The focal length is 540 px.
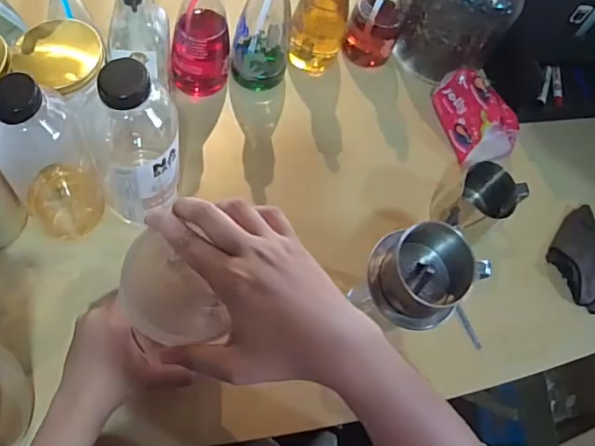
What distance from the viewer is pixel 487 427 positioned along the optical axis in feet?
4.76

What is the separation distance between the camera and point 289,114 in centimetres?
66.2

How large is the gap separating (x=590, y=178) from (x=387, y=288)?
1.489 feet

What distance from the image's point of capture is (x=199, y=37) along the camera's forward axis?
1.847 ft

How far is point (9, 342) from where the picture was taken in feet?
1.63

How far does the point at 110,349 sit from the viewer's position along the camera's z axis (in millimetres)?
435

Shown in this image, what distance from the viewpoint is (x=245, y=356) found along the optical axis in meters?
0.32

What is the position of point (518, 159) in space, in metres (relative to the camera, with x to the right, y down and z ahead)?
(0.306, -0.084, 0.696)

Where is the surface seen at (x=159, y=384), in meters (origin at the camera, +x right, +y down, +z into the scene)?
(-0.118, 0.144, 0.453)

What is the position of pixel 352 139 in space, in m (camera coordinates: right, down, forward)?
(0.070, -0.104, 0.670)

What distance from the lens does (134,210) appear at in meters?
0.50

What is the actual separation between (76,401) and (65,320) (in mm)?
126

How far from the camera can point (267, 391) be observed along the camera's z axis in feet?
1.75

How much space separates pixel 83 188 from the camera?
56.1 centimetres
